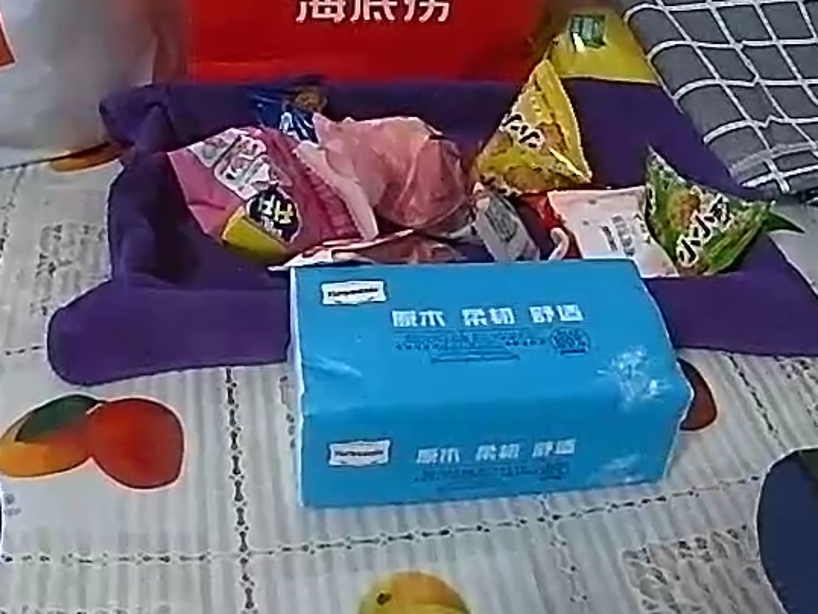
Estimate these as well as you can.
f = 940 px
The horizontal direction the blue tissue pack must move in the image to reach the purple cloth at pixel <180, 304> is left.
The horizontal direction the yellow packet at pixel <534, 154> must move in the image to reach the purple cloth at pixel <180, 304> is left.
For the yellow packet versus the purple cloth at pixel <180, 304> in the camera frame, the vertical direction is up.
